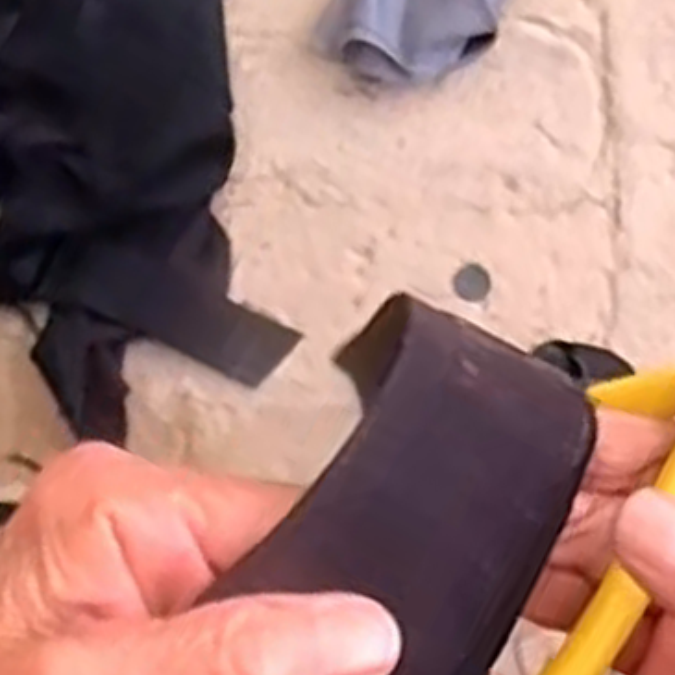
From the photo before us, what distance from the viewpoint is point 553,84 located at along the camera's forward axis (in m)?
0.825

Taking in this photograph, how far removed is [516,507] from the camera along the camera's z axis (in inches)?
10.01

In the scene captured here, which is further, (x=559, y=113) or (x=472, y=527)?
(x=559, y=113)

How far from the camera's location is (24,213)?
2.584ft

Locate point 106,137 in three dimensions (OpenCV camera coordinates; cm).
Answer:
(-13.0, -11.2, 77.3)

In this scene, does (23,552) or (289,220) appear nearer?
(23,552)

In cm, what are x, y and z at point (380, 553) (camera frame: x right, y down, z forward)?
(0.8, 3.9, 24.6)

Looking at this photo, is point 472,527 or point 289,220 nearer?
point 472,527

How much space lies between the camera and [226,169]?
0.809m

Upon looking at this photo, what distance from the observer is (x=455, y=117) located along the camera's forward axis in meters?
0.825

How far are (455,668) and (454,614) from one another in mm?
10

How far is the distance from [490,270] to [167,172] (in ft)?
0.641

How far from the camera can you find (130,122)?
0.768m

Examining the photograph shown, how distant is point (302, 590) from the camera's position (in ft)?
0.802

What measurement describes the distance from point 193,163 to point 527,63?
21.4 centimetres

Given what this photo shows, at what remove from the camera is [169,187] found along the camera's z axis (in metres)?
0.791

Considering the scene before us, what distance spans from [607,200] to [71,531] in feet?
1.970

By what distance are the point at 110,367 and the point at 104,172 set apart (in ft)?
0.361

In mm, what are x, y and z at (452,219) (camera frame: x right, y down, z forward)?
(68, -70, 806)

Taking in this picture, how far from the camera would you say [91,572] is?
0.246 meters

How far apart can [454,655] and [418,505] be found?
0.029 metres
